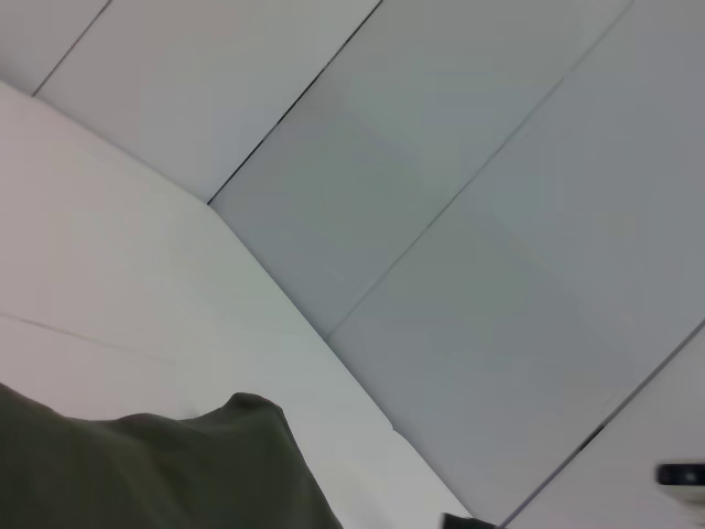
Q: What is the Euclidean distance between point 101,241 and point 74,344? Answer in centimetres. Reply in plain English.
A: Point 74,344 lies at a distance from point 101,241 of about 23.1 cm.
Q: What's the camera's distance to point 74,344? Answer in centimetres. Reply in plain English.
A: Point 74,344 is at a depth of 45.9 cm.
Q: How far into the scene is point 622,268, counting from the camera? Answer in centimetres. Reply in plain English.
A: The depth of point 622,268 is 87.5 cm.
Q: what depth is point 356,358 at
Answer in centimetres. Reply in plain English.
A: The distance from the camera to point 356,358 comes out to 101.2 cm.
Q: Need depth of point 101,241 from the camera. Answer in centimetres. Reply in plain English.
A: The distance from the camera to point 101,241 comes out to 66.9 cm.
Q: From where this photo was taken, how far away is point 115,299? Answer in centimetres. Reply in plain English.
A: From the viewpoint of this photo, point 115,299 is 57.5 cm away.
